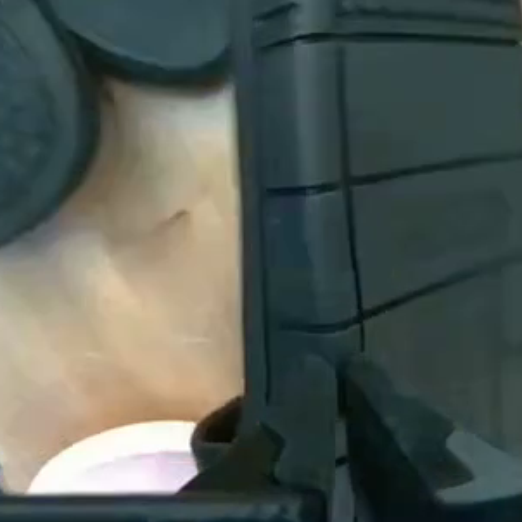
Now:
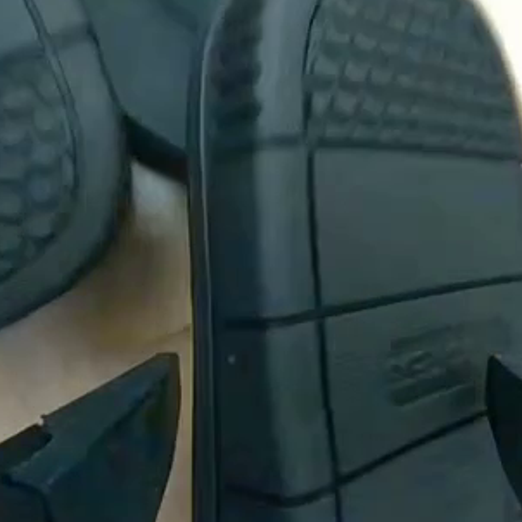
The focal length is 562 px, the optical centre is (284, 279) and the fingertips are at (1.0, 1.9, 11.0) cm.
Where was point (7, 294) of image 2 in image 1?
[21, 205]
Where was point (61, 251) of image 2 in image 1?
[51, 167]
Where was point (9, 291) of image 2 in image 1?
[26, 202]
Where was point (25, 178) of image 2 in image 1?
[11, 117]
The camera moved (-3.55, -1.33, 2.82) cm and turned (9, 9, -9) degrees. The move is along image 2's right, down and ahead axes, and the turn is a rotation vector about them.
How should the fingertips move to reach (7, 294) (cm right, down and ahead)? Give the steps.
In image 1: (21, 205)
Lens distortion: small
With the camera's turn undone = (21, 205) rotated by (-9, -9, 9) degrees = (-81, 240)
Parallax in x = -81 − 7 = -88 px
Pixels from centre = -81 − 284 = -365 px
Depth = (focal length × move right − pixels from centre × move ahead) ÷ parallax = (562 × (-3.55) − (-365) × 2.82) ÷ (-88) = (-1995.1 − (-1029.3)) ÷ (-88) = -965.8 ÷ (-88) = 11.0 cm
Right of the camera = (x − centre x) × depth ÷ focal length = (7 − 284) × 11.0 ÷ 562 = -5.4 cm
Down from the camera = (y − centre y) × depth ÷ focal length = (294 − 279) × 11.0 ÷ 562 = 0.3 cm
Offset = (right, down, depth) − fingertips = (-5.4, 0.3, 11.0) − (1.0, 1.9, 11.0) = (-6.4, -1.6, 0.0) cm
Between the fingers? no
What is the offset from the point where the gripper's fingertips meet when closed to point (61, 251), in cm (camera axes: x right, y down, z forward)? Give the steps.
In image 1: (51, 167)
Lens distortion: small
With the camera's turn undone = (51, 167) rotated by (-9, -9, 9) degrees = (-38, 207)
Parallax in x = -38 − 61 = -99 px
Pixels from centre = -38 − 284 = -322 px
Depth = (focal length × move right − pixels from centre × move ahead) ÷ parallax = (562 × (-3.55) − (-322) × 2.82) ÷ (-99) = (-1995.1 − (-908.04)) ÷ (-99) = -1087.06 ÷ (-99) = 11.0 cm
Right of the camera = (x − centre x) × depth ÷ focal length = (61 − 284) × 11.0 ÷ 562 = -4.4 cm
Down from the camera = (y − centre y) × depth ÷ focal length = (251 − 279) × 11.0 ÷ 562 = -0.5 cm
Offset = (right, down, depth) − fingertips = (-4.4, -0.5, 11.0) − (1.0, 1.9, 11.0) = (-5.4, -2.4, 0.0) cm
Between the fingers? no
